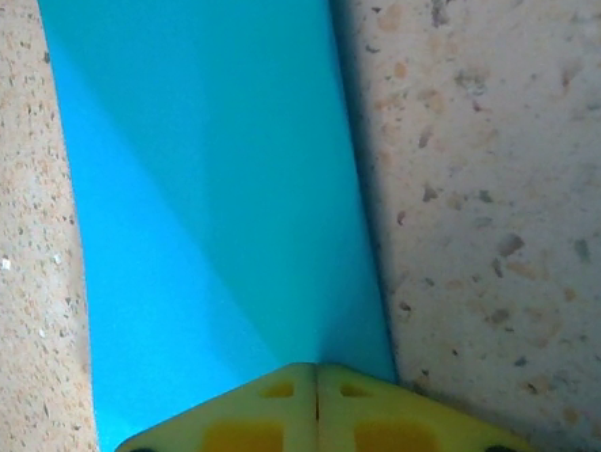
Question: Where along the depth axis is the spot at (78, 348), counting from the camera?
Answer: 176 mm

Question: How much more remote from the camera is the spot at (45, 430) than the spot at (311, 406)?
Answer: 141 mm

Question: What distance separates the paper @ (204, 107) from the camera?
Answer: 99 mm

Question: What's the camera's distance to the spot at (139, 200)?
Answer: 123 mm

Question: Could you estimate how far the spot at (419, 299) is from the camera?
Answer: 77 mm

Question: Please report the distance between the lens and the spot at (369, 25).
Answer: 73 mm

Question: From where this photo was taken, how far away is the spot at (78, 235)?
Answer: 156 mm

